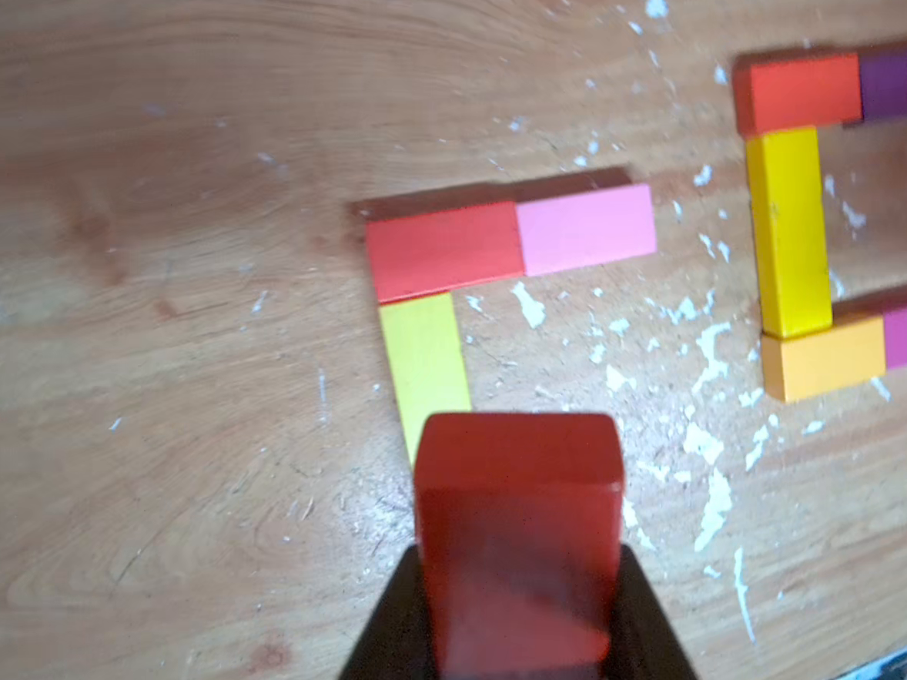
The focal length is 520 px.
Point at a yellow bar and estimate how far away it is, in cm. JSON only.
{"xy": [423, 360], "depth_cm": 20.7}
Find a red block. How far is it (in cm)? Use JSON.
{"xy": [515, 471], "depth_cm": 7.3}
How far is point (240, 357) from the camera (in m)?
0.202
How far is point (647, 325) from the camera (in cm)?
24.4
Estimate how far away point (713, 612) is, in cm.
26.5
